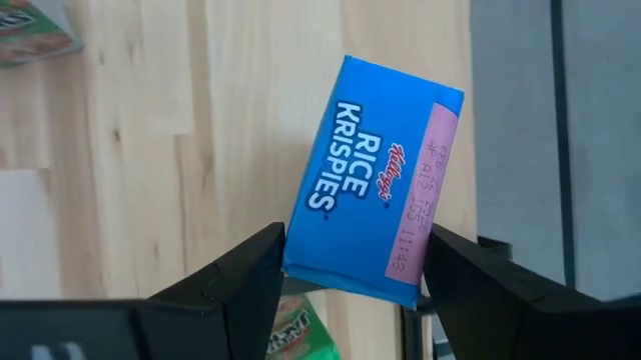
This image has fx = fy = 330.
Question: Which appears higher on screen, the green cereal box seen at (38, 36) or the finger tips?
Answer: the green cereal box seen at (38, 36)

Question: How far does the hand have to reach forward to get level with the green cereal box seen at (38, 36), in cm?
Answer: 19.5 cm

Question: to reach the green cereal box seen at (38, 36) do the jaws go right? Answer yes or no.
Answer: no

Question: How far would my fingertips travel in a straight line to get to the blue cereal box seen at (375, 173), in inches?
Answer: 1.0 in

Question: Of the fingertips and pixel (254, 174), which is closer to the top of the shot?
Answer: pixel (254, 174)

